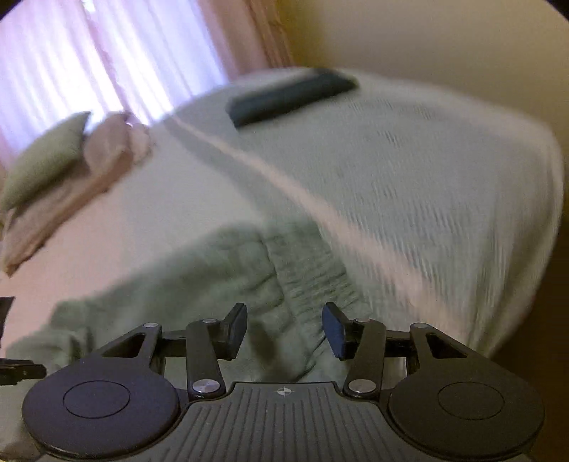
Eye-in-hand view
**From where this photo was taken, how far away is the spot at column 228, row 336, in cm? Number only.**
8.9

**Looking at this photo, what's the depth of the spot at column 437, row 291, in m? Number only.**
0.169

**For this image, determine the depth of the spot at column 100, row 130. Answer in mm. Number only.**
648

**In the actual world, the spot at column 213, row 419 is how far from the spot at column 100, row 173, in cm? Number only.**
80.1

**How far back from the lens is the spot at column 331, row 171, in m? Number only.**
0.316

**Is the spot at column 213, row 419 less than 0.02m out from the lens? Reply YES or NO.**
NO

